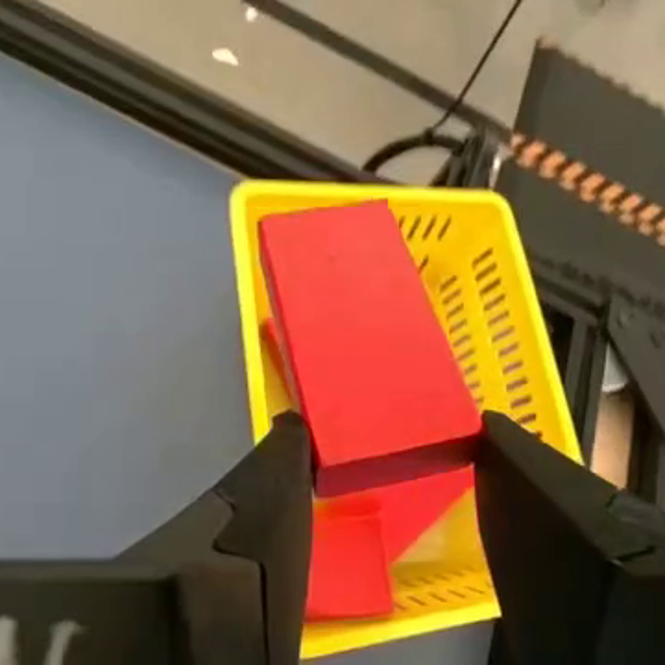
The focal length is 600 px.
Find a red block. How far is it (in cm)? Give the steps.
Location: (385, 399)
Endpoints: (289, 360), (436, 324)
Size in pixels = sqrt((436 - 289)**2 + (360 - 324)**2) = 151 px
Real size ~ 2.9 cm
Distance from the camera = focal length * real size / size in pixels = 600 * 2.9 / 151 = 11.5 cm
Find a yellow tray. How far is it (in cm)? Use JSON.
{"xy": [459, 224], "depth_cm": 24.8}
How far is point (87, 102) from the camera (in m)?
0.271
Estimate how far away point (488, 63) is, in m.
1.486
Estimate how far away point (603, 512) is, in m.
0.067
